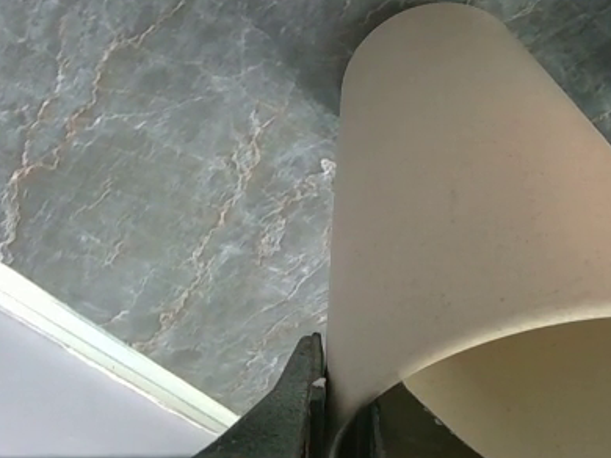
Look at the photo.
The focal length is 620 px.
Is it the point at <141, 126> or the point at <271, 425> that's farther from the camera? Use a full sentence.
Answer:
Of the point at <141, 126> and the point at <271, 425>, the camera is farther from the point at <141, 126>.
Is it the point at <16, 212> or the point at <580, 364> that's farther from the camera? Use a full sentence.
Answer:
Of the point at <16, 212> and the point at <580, 364>, the camera is farther from the point at <16, 212>.
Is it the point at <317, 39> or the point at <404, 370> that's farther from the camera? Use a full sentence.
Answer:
Of the point at <317, 39> and the point at <404, 370>, the camera is farther from the point at <317, 39>.
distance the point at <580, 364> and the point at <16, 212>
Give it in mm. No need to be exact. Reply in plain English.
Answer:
Straight-line distance, the point at <580, 364> to the point at <16, 212>: 196 millimetres.
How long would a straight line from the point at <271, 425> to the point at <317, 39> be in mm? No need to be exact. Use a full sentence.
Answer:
The point at <271, 425> and the point at <317, 39> are 141 millimetres apart.
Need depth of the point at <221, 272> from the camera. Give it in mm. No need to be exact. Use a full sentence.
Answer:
The point at <221, 272> lies at roughly 258 millimetres from the camera.
